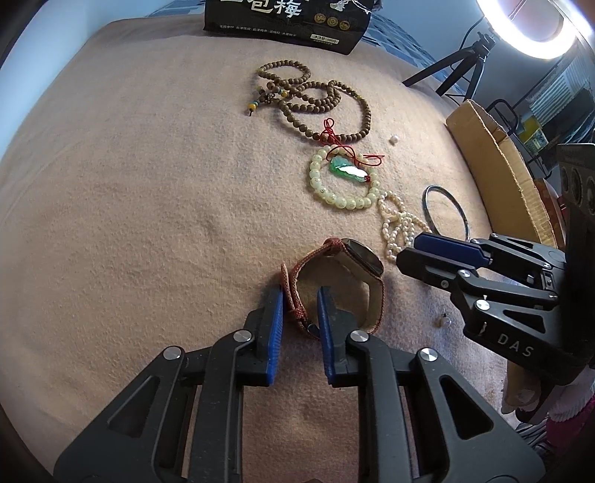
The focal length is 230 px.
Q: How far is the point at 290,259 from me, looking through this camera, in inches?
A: Looks like 5.2 in.
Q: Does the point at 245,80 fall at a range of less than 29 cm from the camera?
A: yes
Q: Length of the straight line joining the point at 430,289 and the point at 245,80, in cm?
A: Close to 24.8 cm.
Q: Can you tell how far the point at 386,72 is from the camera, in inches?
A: The camera is 11.5 in from the point at 386,72.
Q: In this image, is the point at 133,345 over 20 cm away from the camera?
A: no
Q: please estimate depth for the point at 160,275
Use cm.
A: Approximately 10.7 cm.
